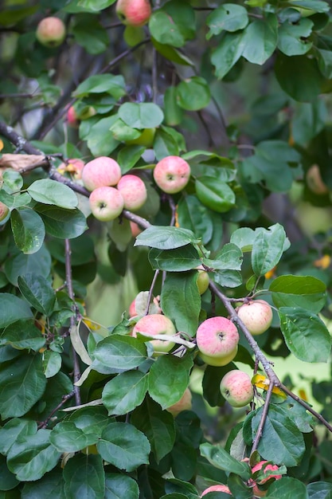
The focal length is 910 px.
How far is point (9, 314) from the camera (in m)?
1.11
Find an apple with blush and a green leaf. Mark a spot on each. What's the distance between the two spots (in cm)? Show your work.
Apple with blush: pixel (101, 173), depth ≈ 120.5 cm
Green leaf: pixel (181, 300), depth ≈ 104.7 cm
Offset in the image plane ≈ 19.0 cm
Depth offset = 120.5 - 104.7 = 15.8 cm
Distance = sqrt(offset in the image plane^2 + depth offset^2) = sqrt(19.0^2 + 15.8^2) = 24.7 cm
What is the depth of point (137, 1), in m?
1.39
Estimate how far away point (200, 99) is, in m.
1.46
